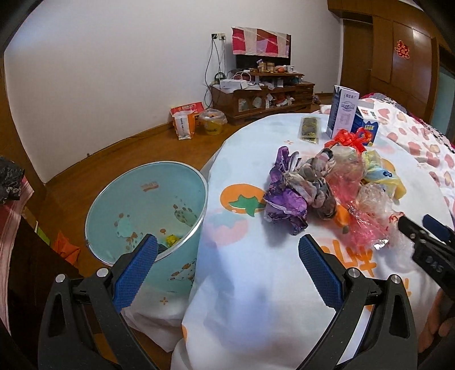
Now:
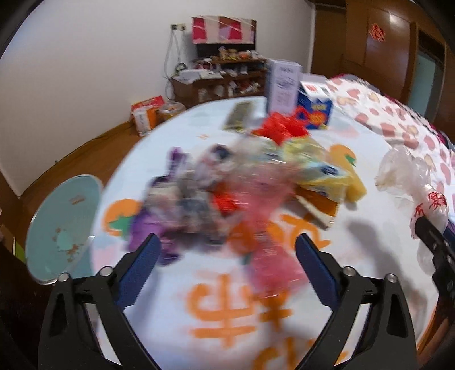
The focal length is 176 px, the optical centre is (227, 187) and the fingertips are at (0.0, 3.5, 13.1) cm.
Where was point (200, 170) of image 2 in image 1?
[319, 164]
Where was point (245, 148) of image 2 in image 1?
[339, 153]
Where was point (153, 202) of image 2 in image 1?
[296, 181]
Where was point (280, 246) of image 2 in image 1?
[368, 220]
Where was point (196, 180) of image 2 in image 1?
[319, 170]
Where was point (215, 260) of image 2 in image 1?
[327, 230]
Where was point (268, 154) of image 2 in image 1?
[354, 160]
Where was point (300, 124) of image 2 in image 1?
[360, 140]
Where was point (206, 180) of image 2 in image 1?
[324, 171]
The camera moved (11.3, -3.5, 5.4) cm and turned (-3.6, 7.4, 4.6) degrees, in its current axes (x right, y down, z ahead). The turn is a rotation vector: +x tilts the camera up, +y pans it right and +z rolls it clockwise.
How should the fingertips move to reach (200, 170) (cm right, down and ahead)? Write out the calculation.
In image 1: (319, 164)
Lens distortion: too large to triangulate
Estimated depth ≈ 16.0 cm
Right of the camera = (x - centre x) * depth / focal length = (200 - 227) * 16.0 / 176 = -2.5 cm
Down from the camera = (y - centre y) * depth / focal length = (170 - 187) * 16.0 / 176 = -1.5 cm
From the fingertips = (right, down, depth) - fingertips = (-2.5, -1.5, 16.0) - (0.0, 3.5, 13.1) = (-2.5, -5.0, 2.9) cm
Between the fingers? no
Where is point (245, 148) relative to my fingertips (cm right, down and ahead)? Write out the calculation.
In image 1: (339, 153)
Lens distortion: too large to triangulate
Estimated depth ≈ 18.2 cm
Right of the camera = (x - centre x) * depth / focal length = (245 - 227) * 18.2 / 176 = 1.9 cm
Down from the camera = (y - centre y) * depth / focal length = (148 - 187) * 18.2 / 176 = -4.0 cm
From the fingertips = (right, down, depth) - fingertips = (1.9, -4.0, 18.2) - (0.0, 3.5, 13.1) = (1.9, -7.5, 5.1) cm
Between the fingers? no
